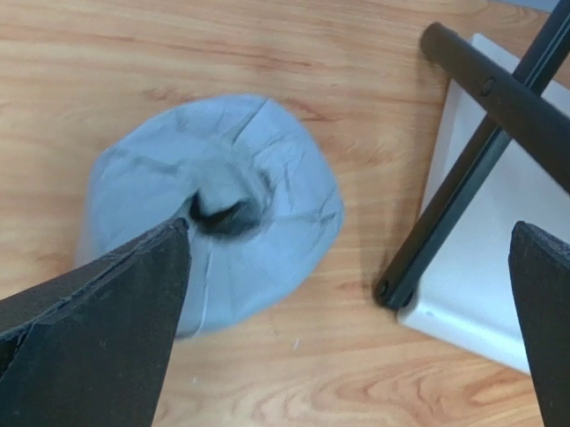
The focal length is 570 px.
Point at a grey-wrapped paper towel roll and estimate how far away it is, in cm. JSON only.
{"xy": [220, 164], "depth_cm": 24.8}
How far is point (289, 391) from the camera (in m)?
0.348
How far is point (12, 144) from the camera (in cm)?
32.0
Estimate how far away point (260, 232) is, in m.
0.251
